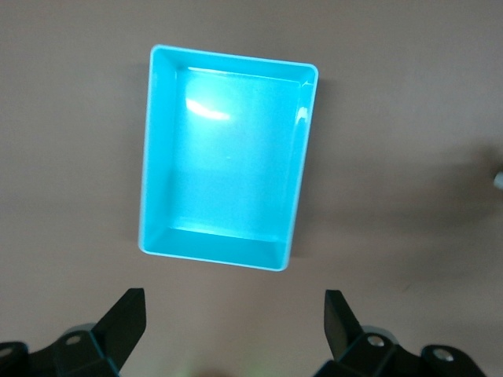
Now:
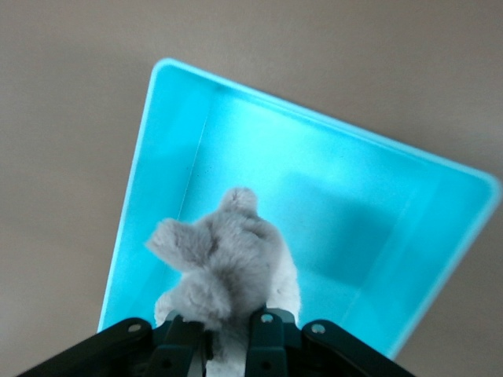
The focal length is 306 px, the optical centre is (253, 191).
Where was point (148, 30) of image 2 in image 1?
[129, 44]
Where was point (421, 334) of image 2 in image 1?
[329, 183]
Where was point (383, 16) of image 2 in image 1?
[256, 13]
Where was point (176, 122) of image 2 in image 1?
[162, 85]
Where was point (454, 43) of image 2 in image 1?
[293, 20]
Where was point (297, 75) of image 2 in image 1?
[221, 52]
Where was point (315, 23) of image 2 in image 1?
[223, 23]
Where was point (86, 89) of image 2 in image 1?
[94, 87]
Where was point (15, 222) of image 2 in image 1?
[51, 197]
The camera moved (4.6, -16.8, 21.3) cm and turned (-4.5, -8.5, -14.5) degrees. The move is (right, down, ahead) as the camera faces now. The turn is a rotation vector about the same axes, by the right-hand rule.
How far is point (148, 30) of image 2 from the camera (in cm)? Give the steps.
Match in image 1: (129, 44)
Lens distortion: small
Without the rotation = (129, 44) rotated by (4.5, 8.5, 14.5) degrees = (218, -1)
Shift in x = 218 - 148 = 70 px
Pixels from centre = 218 - 253 = -35 px
Depth = (focal length * move right - pixels from centre * move ahead) / shift = (306 * 4.6 - (-35) * 21.3) / 70 = (1407.6 - (-745.5)) / 70 = 2153.1 / 70 = 30.8 cm
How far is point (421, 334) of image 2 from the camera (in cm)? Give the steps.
Match in image 1: (329, 183)
Lens distortion: small
Without the rotation = (329, 183) rotated by (4.5, 8.5, 14.5) degrees = (382, 184)
Shift in y = 184 - 334 = -150 px
Pixels from centre = 184 - 191 = -7 px
Depth = (focal length * move down - pixels from centre * move ahead) / shift = (306 * (-16.8) - (-7) * 21.3) / (-150) = (-5140.8 - (-149.1)) / (-150) = -4991.7 / (-150) = 33.3 cm
